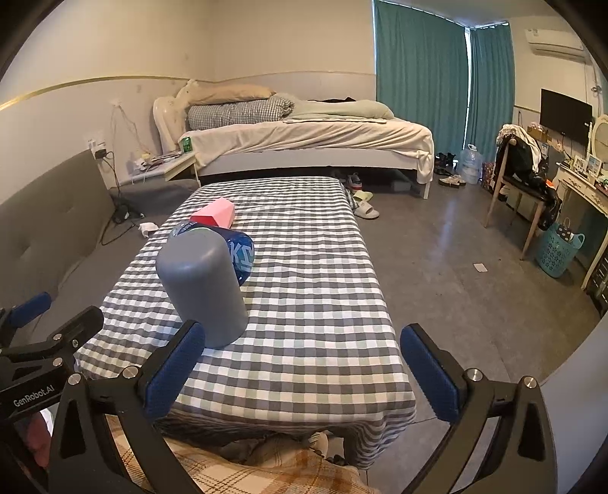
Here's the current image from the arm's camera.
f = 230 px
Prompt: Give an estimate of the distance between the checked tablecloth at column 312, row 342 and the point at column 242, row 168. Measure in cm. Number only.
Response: 163.9

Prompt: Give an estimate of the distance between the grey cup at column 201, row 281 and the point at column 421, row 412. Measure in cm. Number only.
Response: 71.9

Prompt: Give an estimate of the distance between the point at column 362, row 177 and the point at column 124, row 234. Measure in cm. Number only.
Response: 179.4

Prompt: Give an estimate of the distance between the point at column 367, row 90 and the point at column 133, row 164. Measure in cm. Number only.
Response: 285.1

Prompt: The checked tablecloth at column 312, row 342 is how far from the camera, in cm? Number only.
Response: 21.6

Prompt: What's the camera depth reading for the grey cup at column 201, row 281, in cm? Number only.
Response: 17.0

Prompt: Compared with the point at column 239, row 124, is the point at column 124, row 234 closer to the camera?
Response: Yes.

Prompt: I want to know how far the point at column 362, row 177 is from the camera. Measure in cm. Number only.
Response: 190.3

